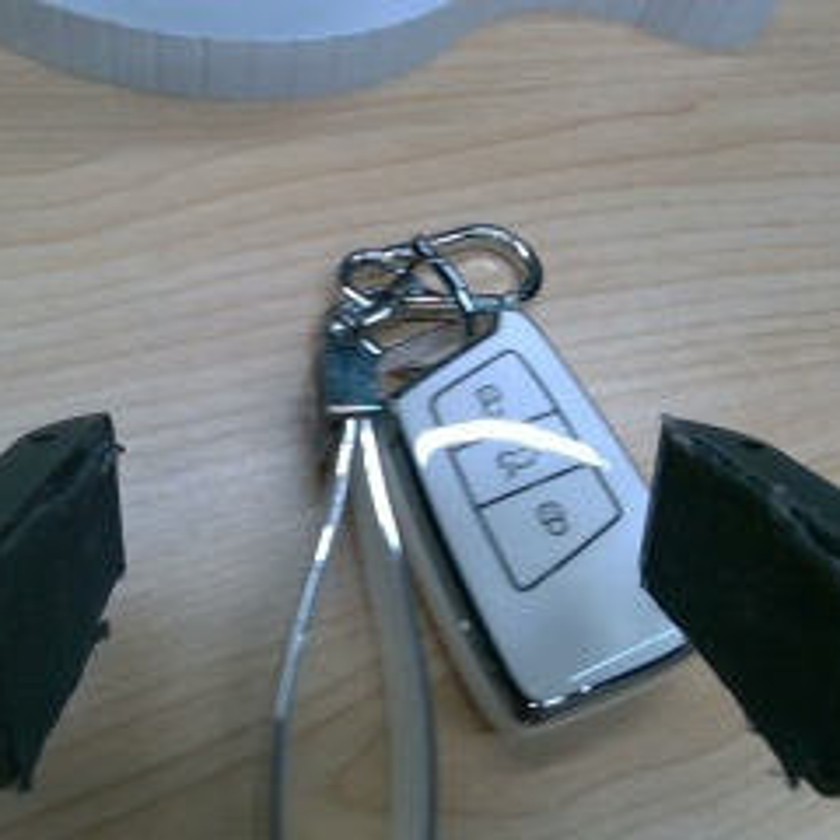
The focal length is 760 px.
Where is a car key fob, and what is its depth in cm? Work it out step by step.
Pixel: (519, 491)
Edges: (456, 352), (601, 701)
Apparent size = sqrt((601 - 456)^2 + (701 - 352)^2) = 378 px
Actual size ≈ 5.9 cm
Distance = focal length * actual size / apparent size = 760 * 5.9 / 378 = 11.9 cm
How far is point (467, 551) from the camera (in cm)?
11.4
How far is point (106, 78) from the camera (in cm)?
17.1
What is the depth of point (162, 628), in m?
0.115
